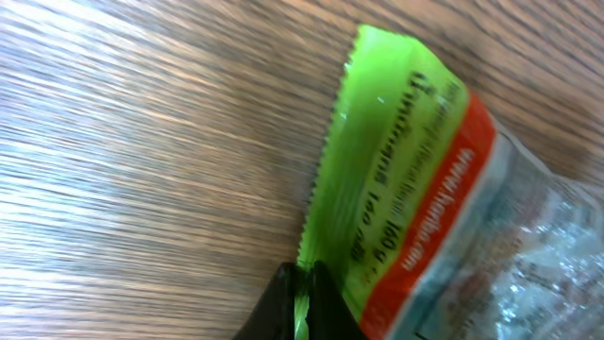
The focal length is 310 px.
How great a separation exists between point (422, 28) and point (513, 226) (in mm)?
74

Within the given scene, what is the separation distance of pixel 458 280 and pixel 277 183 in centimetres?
7.3

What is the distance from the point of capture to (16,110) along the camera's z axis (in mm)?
64

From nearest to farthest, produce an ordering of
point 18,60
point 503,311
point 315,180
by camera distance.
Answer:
1. point 18,60
2. point 315,180
3. point 503,311

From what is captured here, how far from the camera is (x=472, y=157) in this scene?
87mm

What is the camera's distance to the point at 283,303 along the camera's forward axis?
6.8 centimetres

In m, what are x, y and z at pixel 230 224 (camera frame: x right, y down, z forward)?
(-0.020, 0.015, 0.086)

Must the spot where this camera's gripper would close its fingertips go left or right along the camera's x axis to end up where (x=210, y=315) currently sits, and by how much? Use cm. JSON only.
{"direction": "left", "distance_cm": 2.8}

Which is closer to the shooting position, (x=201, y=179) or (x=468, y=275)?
(x=201, y=179)

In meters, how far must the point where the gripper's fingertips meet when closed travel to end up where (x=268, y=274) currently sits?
0.010

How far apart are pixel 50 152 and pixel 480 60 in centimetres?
11.1

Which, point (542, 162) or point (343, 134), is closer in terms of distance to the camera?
point (343, 134)

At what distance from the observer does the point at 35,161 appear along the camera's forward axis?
2.71 inches

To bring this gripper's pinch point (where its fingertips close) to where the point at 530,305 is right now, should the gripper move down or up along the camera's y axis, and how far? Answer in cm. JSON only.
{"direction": "down", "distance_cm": 2.2}

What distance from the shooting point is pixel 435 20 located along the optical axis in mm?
77

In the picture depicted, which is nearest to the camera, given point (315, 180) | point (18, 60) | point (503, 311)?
point (18, 60)

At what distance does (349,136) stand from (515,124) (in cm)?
5.6

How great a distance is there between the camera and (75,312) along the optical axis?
8.6 cm

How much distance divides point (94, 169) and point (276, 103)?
4.6 centimetres

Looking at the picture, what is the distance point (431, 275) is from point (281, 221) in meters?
0.053

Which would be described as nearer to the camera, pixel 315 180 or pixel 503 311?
pixel 315 180

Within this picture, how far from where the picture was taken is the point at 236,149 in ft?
0.258

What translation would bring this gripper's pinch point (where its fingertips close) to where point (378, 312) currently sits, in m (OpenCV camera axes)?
(0.026, 0.012, 0.004)

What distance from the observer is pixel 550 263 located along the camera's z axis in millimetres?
118

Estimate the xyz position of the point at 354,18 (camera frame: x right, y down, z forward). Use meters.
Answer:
(0.012, -0.036, 0.073)

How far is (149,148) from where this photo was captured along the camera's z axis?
2.90 inches

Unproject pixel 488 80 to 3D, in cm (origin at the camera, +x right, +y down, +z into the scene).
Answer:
(5.3, -2.6, 8.7)
